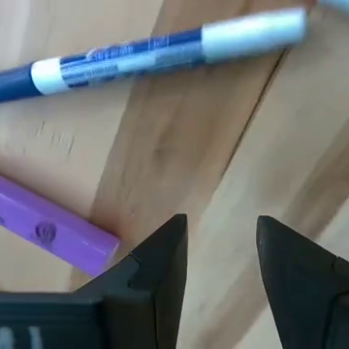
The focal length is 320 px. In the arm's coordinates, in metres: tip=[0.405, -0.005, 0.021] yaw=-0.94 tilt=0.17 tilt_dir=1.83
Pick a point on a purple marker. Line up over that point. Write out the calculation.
Purple marker: pixel (3, 207)
Where the gripper would land: (230, 217)
Gap right in the picture ≈ -0.093 m
Gap up in the picture ≈ 0.002 m
Picture right, in the arm's axes = (cos(yaw), sin(yaw)) = (cos(-0.94), sin(-0.94)) = (0.590, -0.808)
Picture up, in the arm's axes = (-sin(yaw), cos(yaw)) = (0.808, 0.590)
Move = gap right × picture right + gap up × picture up = -0.093 × (0.590, -0.808) + 0.002 × (0.808, 0.590) = (-0.053, 0.076) m
New position = tip + move = (0.405, -0.005) + (-0.053, 0.076) = (0.352, 0.071) m
Distance to move = √((-0.053)² + 0.076²) = 0.093 m
Lined up before the move (within 0.02 m)? 0.093 ≥ 0.02, so no
